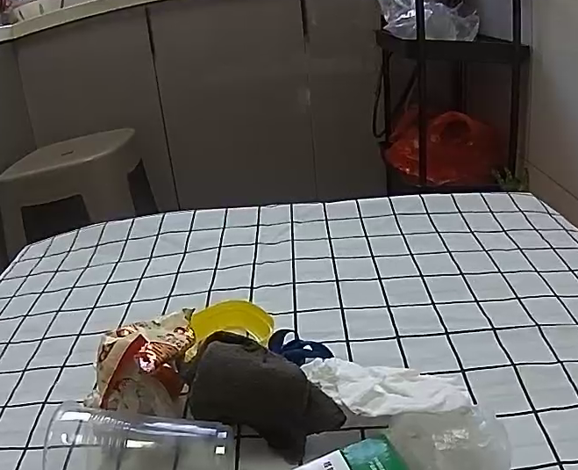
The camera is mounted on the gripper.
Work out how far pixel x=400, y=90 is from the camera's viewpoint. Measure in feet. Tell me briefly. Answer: The image puts pixel x=400, y=90 at a depth of 4.1 feet.
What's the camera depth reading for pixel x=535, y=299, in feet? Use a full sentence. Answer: Relative to the camera, pixel x=535, y=299 sits at a depth of 1.4 feet.
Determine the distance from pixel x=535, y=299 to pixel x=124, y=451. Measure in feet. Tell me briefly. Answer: Straight-line distance, pixel x=535, y=299 to pixel x=124, y=451: 1.2 feet.
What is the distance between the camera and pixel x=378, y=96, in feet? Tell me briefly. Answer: Pixel x=378, y=96 lies at roughly 4.1 feet from the camera.
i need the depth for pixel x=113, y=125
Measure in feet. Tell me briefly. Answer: The scene depth at pixel x=113, y=125 is 4.2 feet.
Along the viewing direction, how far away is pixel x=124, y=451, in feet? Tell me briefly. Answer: The distance between the lens and pixel x=124, y=451 is 1.0 feet.
